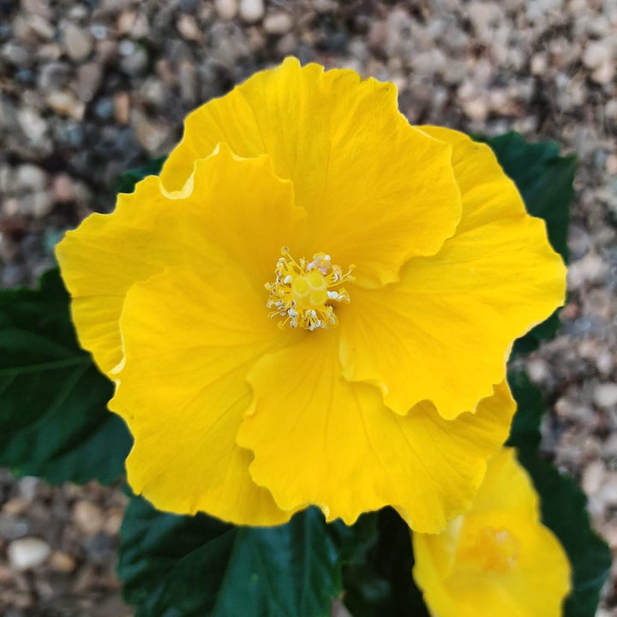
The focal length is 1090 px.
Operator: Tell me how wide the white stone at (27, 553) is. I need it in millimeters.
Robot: 12 mm
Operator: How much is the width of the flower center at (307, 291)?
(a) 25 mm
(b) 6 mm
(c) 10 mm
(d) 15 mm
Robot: (a) 25 mm
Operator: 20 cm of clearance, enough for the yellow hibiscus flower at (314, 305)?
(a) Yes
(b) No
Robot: (a) Yes
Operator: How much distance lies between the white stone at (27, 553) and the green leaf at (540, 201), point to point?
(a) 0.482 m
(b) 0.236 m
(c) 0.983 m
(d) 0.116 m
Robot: (b) 0.236 m
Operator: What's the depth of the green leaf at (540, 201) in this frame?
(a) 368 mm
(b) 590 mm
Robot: (a) 368 mm
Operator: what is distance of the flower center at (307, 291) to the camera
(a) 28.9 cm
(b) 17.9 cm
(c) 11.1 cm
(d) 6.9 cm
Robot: (a) 28.9 cm
